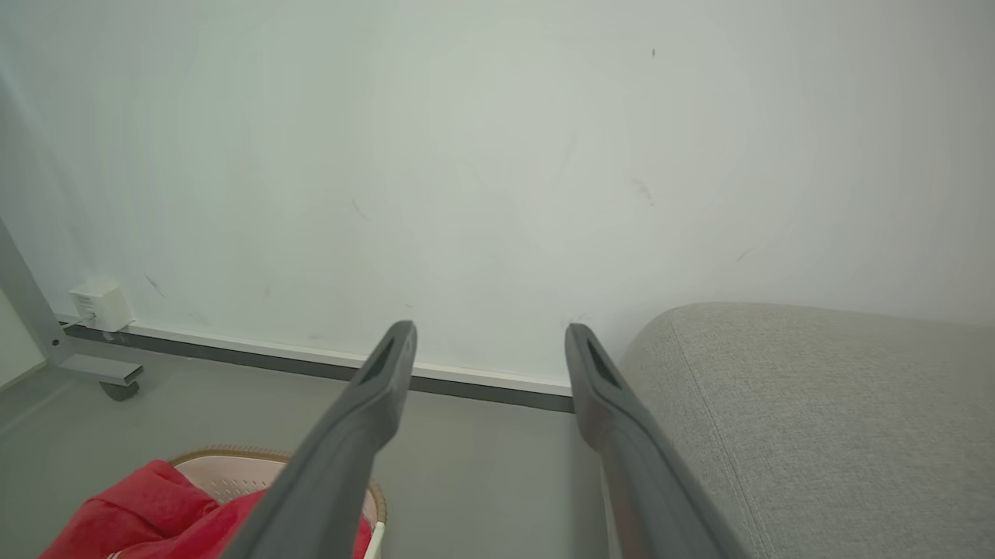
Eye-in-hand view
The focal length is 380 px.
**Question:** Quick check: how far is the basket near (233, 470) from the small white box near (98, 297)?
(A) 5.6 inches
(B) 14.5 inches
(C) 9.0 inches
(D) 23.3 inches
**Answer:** D

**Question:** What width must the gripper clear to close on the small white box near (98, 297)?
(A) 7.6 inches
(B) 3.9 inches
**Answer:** B

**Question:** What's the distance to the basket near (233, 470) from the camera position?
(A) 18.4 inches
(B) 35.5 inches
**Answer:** A

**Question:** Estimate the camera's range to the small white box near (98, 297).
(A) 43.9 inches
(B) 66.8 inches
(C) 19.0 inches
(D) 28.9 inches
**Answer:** D

